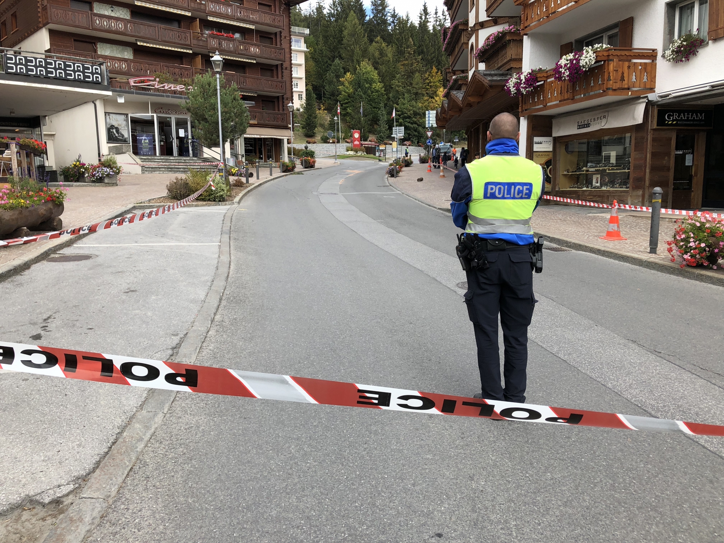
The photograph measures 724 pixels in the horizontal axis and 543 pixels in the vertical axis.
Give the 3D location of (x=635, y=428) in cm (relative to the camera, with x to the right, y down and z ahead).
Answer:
(145, 84, 308)

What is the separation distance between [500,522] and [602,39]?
2142 cm

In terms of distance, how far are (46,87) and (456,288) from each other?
20.3 meters

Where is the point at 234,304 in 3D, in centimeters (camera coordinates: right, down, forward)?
(-162, 42, 734)

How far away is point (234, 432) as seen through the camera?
3.87 m

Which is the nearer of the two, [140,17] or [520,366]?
[520,366]

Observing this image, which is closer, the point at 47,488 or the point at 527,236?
the point at 47,488

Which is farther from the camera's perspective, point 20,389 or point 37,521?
point 20,389

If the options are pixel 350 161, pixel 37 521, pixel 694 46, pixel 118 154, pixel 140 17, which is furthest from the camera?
pixel 350 161

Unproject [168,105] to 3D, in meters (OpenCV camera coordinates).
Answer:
(-12.65, -10.83, 37.84)

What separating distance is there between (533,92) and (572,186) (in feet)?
12.7

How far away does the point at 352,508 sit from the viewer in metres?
3.01

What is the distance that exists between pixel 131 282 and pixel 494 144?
19.8 feet

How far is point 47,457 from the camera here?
11.3 feet

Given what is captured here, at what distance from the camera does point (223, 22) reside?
152 ft

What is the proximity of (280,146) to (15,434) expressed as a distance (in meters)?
52.2

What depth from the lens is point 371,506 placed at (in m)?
3.02

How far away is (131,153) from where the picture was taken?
35188 millimetres

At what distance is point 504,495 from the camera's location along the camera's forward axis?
3145mm

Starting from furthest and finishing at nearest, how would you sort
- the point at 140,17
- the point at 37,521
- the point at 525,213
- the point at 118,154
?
1. the point at 140,17
2. the point at 118,154
3. the point at 525,213
4. the point at 37,521

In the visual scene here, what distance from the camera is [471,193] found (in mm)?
3904

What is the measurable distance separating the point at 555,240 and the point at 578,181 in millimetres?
9656

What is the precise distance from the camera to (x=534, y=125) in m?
22.8
